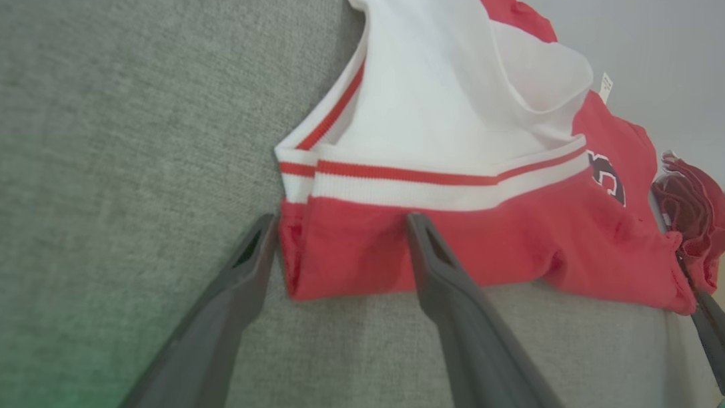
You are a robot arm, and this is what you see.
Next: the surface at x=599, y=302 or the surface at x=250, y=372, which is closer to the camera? surface at x=250, y=372
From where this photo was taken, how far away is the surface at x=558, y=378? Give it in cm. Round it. 17
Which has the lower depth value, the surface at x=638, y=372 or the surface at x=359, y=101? surface at x=359, y=101
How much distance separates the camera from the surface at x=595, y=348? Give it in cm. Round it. 21
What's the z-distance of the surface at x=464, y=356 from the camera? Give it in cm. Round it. 7
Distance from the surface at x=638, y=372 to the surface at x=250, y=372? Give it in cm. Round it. 30
